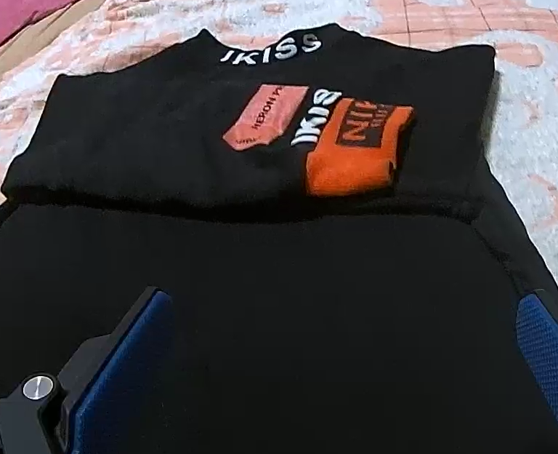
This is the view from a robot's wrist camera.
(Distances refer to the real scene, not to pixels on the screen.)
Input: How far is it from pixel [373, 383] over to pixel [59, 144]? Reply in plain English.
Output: Measured point to point, pixel [373, 383] and pixel [59, 144] are 11.6 inches apart.
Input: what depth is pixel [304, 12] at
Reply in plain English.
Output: The range from the camera to pixel [304, 12] is 18.0 inches.
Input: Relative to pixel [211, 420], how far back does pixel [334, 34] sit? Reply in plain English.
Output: Subtracting the depth of pixel [211, 420] from that of pixel [334, 34] gives 7.3 inches.
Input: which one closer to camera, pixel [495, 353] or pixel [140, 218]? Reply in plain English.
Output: For pixel [495, 353] versus pixel [140, 218], closer to the camera is pixel [495, 353].
